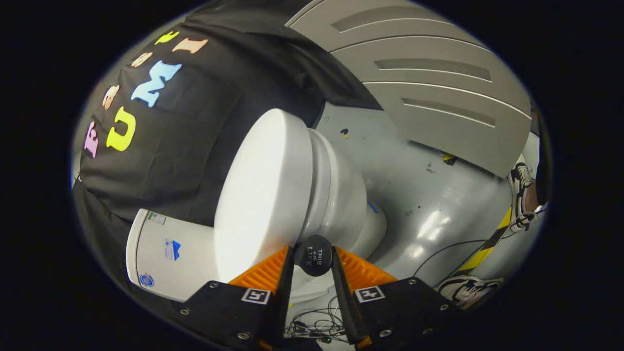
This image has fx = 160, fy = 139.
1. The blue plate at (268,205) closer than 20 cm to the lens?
I can't answer that: there isn't a blue plate in the photo.
2. Which is nearest the camera out of the grey floor at (429,205) and the surface at (230,86)?
the grey floor at (429,205)
